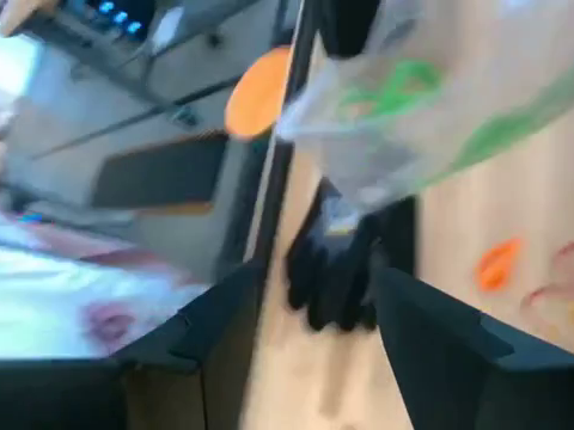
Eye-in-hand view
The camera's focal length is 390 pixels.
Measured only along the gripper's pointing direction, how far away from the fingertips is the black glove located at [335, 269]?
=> About 24.7cm, forward only.
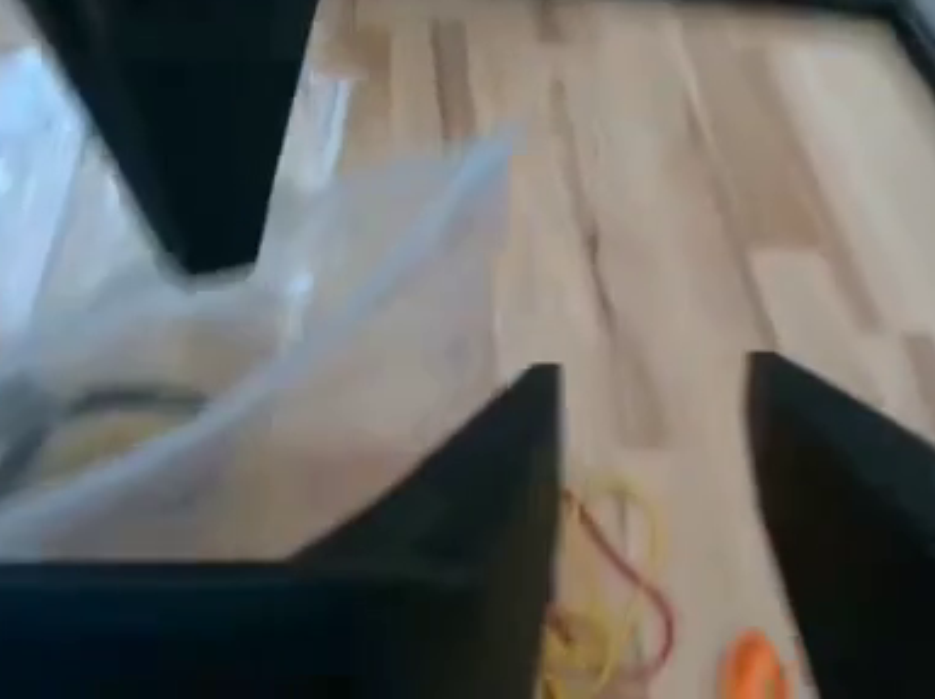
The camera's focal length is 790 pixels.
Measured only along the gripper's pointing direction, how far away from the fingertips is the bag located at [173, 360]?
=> About 16.6cm, forward only.
